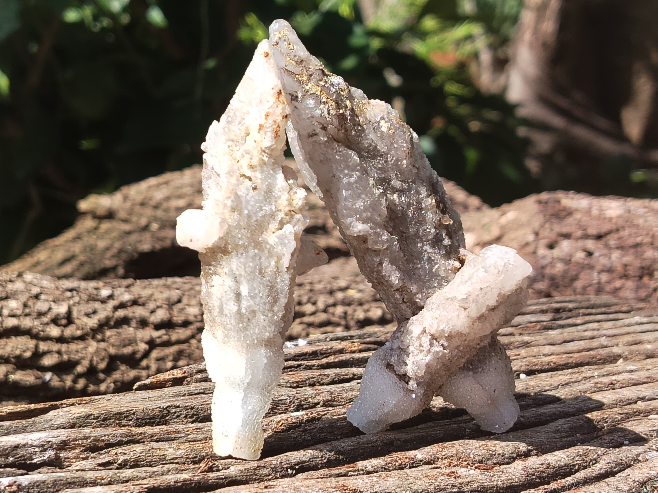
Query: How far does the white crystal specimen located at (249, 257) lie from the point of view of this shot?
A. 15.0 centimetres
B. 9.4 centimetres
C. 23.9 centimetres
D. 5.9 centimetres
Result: A.
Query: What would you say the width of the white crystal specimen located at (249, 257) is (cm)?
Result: 2.4 centimetres
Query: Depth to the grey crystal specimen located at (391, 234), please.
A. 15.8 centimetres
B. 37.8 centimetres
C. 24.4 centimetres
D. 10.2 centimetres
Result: A.
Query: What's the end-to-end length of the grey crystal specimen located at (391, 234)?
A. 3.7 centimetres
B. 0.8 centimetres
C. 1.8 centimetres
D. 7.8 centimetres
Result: D.
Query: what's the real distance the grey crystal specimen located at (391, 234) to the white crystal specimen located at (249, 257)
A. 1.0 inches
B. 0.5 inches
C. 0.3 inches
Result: A.
